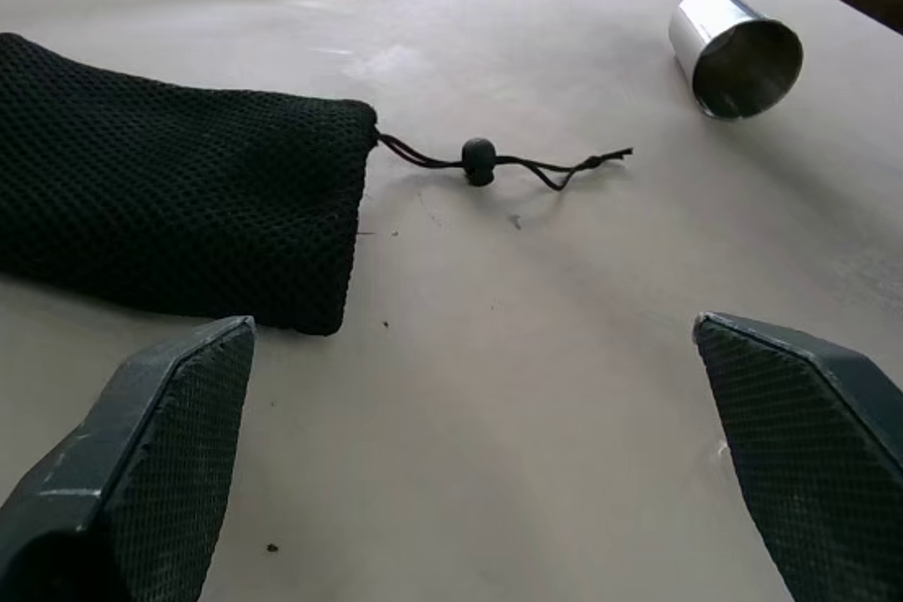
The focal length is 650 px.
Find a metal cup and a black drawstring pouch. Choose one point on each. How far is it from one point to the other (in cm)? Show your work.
Metal cup: pixel (741, 57), depth ~ 37.1 cm
Black drawstring pouch: pixel (129, 191), depth ~ 17.3 cm
Gap across the image ~ 28.9 cm
Depth gap = 37.1 - 17.3 = 19.8 cm
Straight-line distance = sqrt(gap across the image**2 + depth gap**2) = sqrt(28.9**2 + 19.8**2) = 35.0 cm
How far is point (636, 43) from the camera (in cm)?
39.6
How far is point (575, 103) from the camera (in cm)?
32.6
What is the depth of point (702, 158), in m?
0.321
